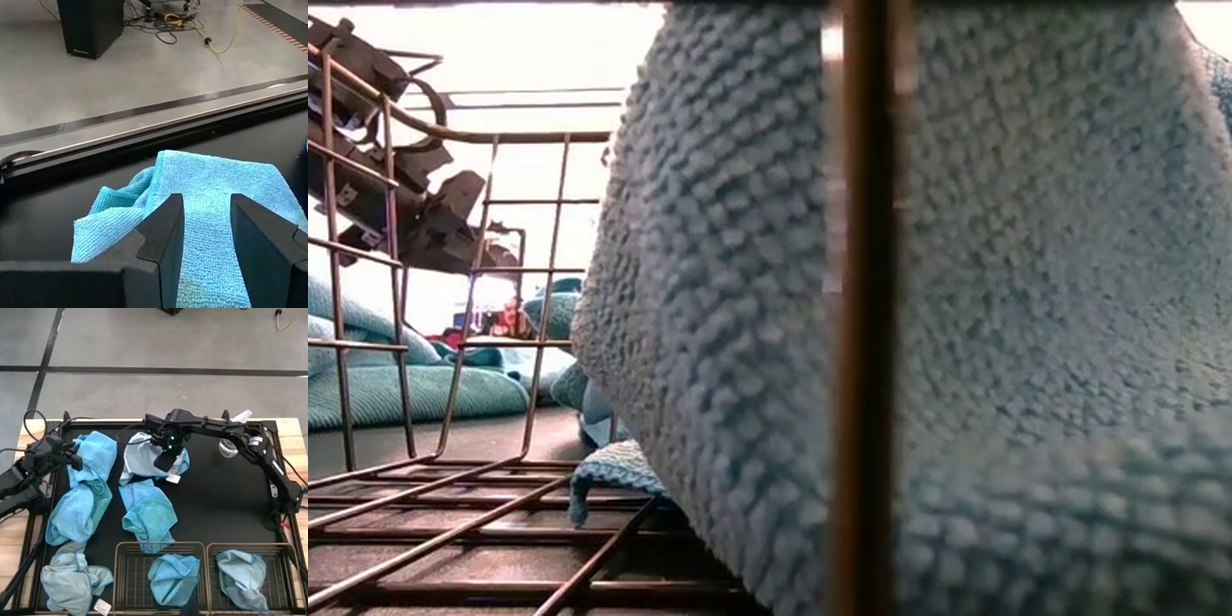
end effector to the turquoise towel near (216, 185) axial: 11.0 centimeters
L/R of the turquoise towel near (216, 185) w.r.t. gripper: right
